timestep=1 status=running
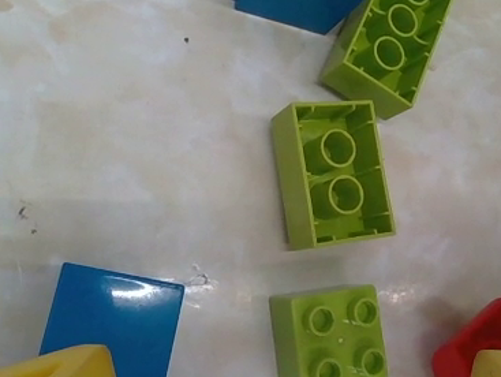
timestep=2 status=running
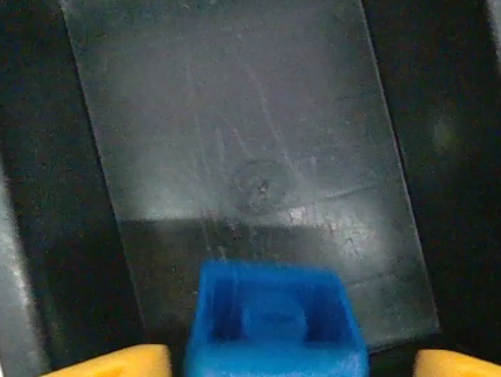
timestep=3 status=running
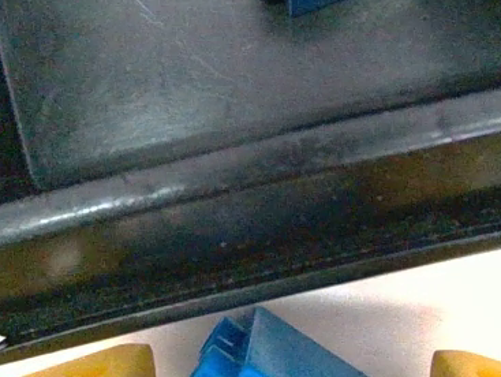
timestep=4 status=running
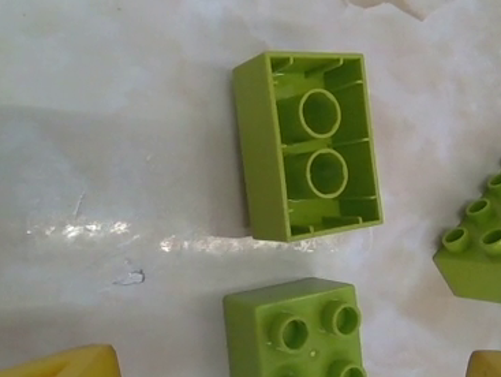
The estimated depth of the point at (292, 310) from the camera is 14 cm.
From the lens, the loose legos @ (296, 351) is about 13 cm away.
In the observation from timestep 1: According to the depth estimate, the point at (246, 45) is 20 cm from the camera.
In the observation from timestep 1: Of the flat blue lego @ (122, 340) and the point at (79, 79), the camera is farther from the point at (79, 79).
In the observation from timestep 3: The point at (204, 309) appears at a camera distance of 7 cm.
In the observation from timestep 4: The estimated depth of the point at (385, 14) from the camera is 18 cm.
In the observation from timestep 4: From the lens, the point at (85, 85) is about 14 cm away.
